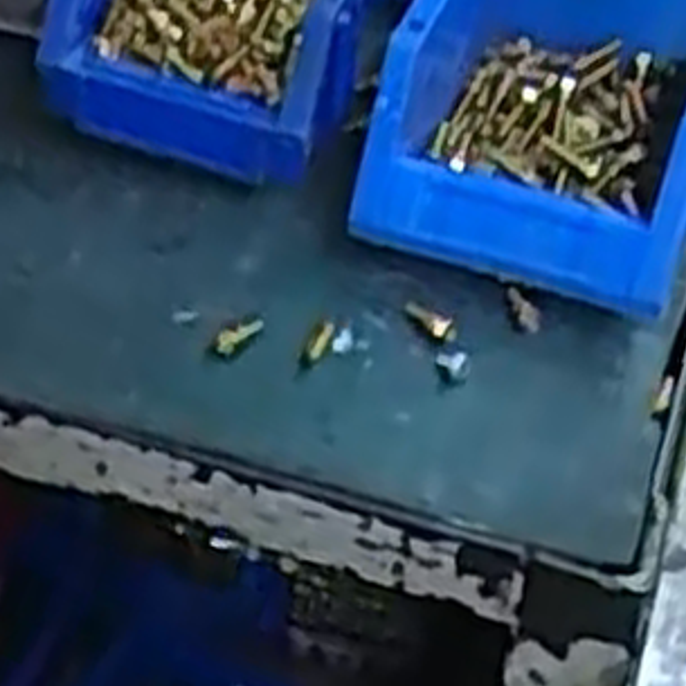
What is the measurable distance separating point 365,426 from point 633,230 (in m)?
0.11

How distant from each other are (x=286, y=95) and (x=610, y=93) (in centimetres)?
12.9

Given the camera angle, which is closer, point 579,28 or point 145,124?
point 145,124

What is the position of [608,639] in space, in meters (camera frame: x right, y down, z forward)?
(0.079, 0.088, 0.500)

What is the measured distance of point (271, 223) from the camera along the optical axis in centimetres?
57.5

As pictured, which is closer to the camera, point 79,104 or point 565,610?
point 565,610

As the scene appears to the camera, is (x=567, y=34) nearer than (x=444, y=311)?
No

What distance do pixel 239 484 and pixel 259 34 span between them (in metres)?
0.17

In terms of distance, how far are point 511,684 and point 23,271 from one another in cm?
21.0

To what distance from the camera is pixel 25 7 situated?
2.134 feet

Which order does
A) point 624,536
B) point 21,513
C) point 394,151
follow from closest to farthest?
point 624,536 → point 394,151 → point 21,513

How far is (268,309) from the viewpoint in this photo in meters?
0.55

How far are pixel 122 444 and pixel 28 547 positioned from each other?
378 mm

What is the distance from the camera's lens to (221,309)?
21.73 inches

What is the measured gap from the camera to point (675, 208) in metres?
0.55

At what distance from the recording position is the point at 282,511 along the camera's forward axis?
1.679ft

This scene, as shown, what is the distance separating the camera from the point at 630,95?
612mm

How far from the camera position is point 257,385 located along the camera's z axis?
0.53 metres

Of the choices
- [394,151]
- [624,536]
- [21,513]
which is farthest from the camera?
[21,513]

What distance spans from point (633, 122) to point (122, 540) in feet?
1.30

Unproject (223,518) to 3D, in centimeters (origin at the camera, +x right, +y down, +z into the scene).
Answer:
(-3.7, 5.4, 52.2)

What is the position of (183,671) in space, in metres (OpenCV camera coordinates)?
(-0.083, 0.169, 0.870)

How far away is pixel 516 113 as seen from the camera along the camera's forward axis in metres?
0.61
